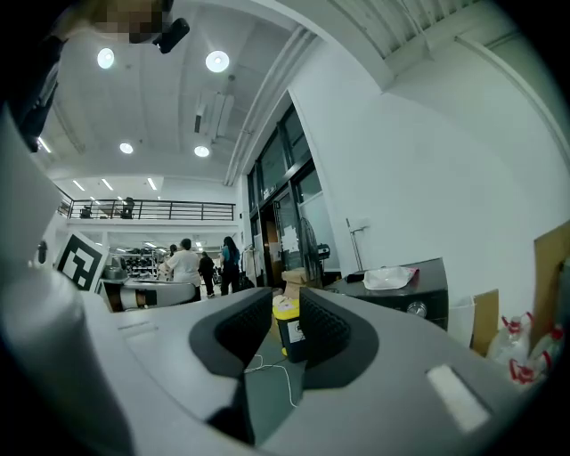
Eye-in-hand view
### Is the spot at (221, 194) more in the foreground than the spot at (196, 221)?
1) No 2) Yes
1

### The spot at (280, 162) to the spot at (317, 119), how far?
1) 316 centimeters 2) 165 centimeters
2

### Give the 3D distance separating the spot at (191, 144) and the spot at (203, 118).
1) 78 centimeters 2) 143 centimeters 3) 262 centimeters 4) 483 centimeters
2

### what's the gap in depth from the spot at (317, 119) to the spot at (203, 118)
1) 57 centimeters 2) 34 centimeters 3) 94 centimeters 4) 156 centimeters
4

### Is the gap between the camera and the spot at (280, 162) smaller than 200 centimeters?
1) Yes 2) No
2

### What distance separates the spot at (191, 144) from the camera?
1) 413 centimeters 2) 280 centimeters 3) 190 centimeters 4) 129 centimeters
1

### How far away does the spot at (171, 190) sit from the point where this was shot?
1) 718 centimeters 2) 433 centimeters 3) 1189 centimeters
2

